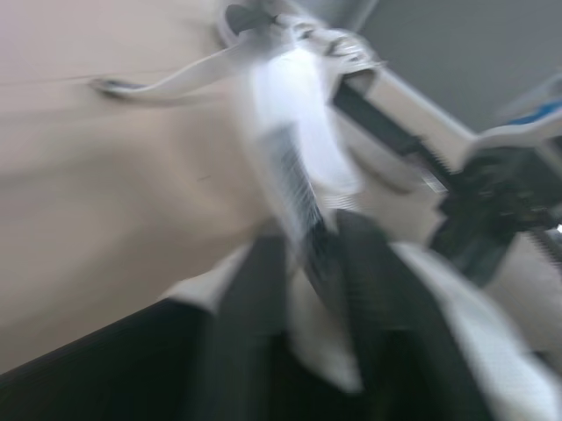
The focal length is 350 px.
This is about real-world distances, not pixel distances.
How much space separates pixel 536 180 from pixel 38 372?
0.218m

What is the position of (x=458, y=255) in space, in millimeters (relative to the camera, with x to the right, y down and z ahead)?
(93, 25, 185)

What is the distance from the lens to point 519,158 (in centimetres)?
18.7

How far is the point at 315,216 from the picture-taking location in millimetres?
96

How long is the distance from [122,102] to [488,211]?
0.223m

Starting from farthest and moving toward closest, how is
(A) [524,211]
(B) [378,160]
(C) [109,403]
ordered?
(B) [378,160] > (A) [524,211] > (C) [109,403]

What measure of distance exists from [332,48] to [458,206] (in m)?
0.188

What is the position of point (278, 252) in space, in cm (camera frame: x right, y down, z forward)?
(-0.1, 1.0, 7.7)

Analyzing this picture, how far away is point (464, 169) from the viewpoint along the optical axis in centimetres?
21.5

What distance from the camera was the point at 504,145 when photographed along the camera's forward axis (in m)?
0.198

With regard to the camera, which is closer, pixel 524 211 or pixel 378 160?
pixel 524 211

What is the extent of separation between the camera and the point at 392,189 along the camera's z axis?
0.313 metres

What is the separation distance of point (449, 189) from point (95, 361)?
0.211m

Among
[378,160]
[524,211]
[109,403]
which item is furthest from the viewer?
[378,160]

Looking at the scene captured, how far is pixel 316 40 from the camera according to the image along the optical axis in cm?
31.4

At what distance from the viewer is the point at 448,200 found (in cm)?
21.4

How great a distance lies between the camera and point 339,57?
1.034 feet

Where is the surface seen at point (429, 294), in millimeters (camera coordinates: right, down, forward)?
(29, 17, 68)

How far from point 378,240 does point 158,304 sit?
0.050 m

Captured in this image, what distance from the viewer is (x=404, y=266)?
7.4cm

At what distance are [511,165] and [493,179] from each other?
0.038 feet
